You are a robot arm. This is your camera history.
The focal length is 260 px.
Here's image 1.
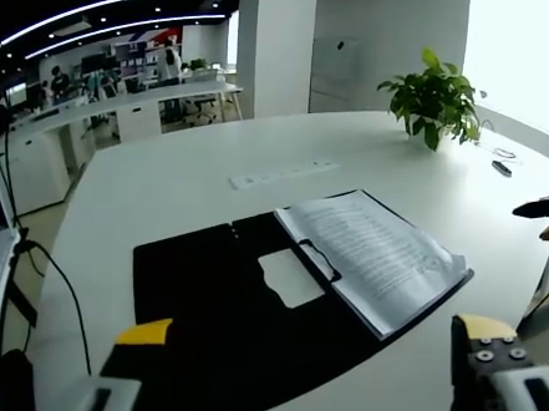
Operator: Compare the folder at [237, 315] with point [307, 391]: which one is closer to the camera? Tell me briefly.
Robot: Point [307, 391], it seems.
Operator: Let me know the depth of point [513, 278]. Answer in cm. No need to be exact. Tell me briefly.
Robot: 30 cm.
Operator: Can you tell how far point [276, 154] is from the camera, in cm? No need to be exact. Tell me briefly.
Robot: Estimated at 77 cm.
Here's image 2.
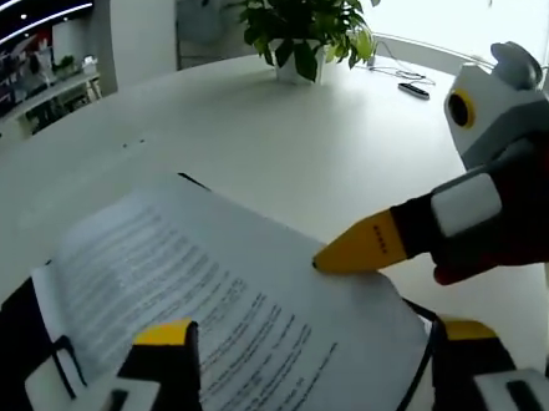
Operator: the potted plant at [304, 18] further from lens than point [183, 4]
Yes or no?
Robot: no
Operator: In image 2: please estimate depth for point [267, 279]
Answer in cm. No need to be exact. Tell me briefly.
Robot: Looks like 18 cm.
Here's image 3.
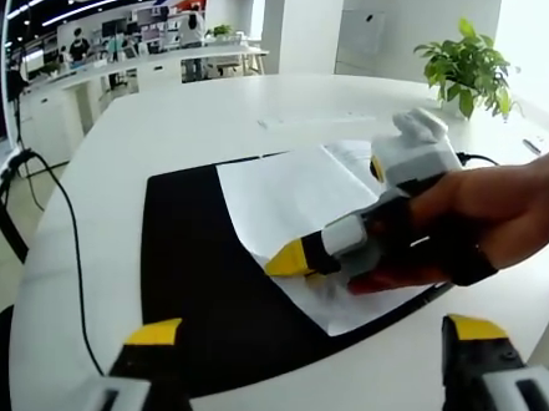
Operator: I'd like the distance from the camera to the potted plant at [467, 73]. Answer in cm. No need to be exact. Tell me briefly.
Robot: Depth: 61 cm.
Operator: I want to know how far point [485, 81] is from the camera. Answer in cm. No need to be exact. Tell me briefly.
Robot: About 55 cm.
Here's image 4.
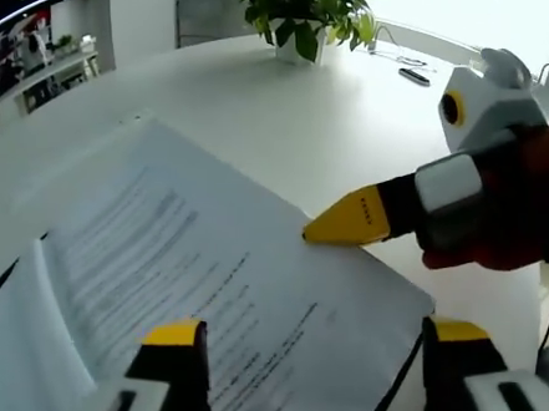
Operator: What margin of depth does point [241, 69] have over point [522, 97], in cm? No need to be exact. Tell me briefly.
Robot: That's about 49 cm.
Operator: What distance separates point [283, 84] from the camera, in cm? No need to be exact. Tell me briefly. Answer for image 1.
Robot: That's 283 cm.
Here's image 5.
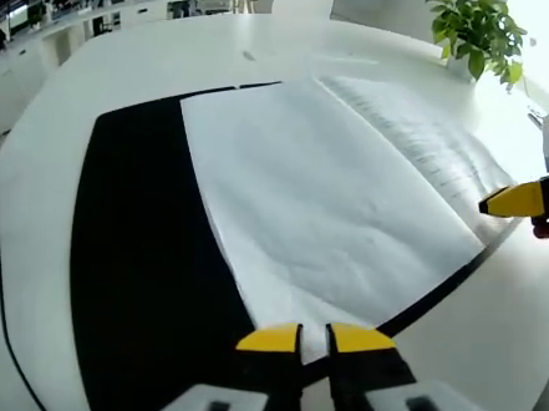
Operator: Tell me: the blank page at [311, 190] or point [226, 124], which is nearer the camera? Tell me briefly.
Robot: Pretty sure it's the blank page at [311, 190].
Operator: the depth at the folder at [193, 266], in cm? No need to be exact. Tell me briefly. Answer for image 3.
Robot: The folder at [193, 266] sits about 25 cm away.
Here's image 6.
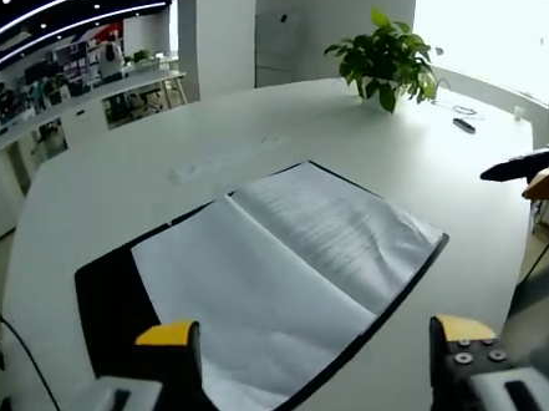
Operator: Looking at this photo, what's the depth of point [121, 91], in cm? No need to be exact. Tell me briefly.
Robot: It's roughly 184 cm from the lens.
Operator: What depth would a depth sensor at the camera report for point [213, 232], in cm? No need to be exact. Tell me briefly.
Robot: The depth is 37 cm.
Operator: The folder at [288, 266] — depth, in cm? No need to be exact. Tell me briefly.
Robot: 31 cm.
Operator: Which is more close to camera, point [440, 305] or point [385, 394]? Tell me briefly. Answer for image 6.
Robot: point [385, 394]
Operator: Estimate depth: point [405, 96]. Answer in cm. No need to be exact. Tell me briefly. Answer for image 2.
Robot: I'd say 62 cm.
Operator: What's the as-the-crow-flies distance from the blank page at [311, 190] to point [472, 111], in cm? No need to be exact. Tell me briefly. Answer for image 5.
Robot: That's roughly 47 cm.
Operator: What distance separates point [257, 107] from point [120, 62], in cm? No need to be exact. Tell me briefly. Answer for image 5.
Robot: It's about 36 cm.
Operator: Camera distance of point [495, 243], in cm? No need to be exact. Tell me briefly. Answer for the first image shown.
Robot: 39 cm or so.
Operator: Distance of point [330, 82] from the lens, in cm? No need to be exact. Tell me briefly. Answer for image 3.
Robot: Roughly 97 cm.
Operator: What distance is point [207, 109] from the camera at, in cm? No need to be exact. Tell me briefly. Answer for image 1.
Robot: Roughly 413 cm from the viewpoint.
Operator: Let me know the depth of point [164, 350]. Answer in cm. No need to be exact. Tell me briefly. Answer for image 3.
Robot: Close to 8 cm.
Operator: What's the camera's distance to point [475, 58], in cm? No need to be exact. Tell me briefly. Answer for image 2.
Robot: It's 137 cm away.
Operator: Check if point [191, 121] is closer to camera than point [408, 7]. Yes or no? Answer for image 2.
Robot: yes
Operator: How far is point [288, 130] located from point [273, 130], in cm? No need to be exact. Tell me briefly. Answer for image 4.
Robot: Just about 2 cm.
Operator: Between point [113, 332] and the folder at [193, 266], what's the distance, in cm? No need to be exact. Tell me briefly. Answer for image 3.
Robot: Around 11 cm.
